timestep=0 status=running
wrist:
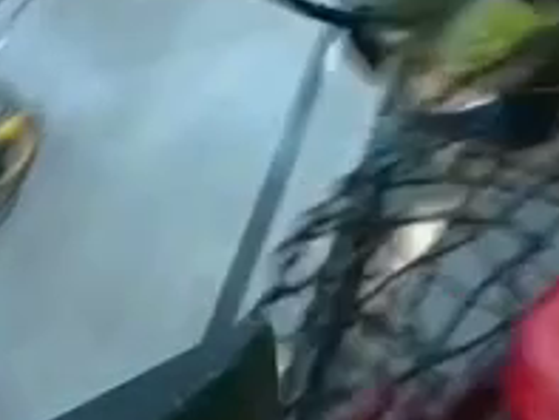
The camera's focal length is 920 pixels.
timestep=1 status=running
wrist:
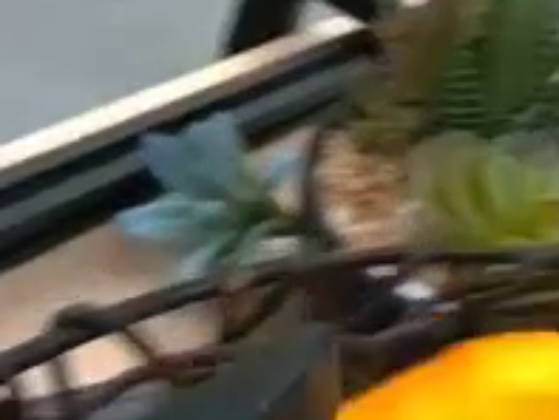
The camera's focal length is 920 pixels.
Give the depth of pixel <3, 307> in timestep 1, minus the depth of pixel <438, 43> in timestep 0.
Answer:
-0.6 feet.
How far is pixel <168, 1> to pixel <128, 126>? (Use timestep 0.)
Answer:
1.6 feet.
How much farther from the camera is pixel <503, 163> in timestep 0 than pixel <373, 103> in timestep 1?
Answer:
0.6 feet.
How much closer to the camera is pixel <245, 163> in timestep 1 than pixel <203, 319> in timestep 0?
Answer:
5.7 feet.
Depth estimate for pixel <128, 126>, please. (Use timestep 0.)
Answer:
8.7 feet.
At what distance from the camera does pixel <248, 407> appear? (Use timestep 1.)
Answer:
0.3 feet.
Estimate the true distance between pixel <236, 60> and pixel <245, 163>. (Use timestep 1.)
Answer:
0.2 feet.
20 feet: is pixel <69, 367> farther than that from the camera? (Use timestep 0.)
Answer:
No.
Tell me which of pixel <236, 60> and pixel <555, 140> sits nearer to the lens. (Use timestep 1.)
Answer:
Pixel <555, 140>.
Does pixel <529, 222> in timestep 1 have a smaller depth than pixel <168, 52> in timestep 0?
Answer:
Yes.
